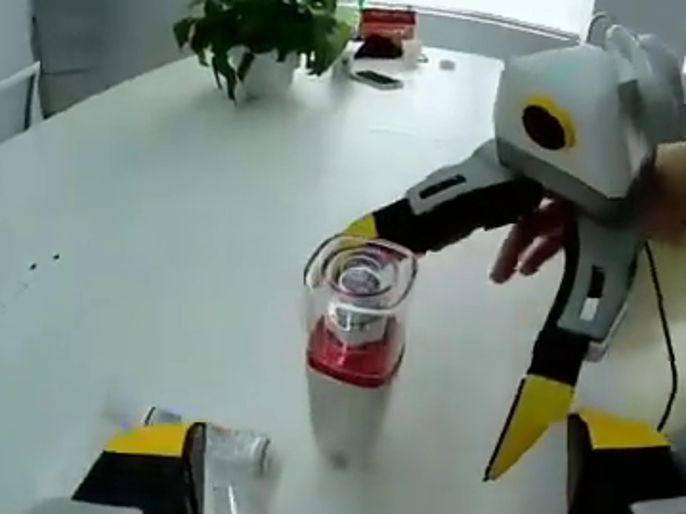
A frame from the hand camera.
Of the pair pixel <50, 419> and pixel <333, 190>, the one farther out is pixel <333, 190>.
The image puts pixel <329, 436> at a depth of 20.0 cm.
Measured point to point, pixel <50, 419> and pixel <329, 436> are 23.8 cm apart.
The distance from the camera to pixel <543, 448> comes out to 25.0 cm.
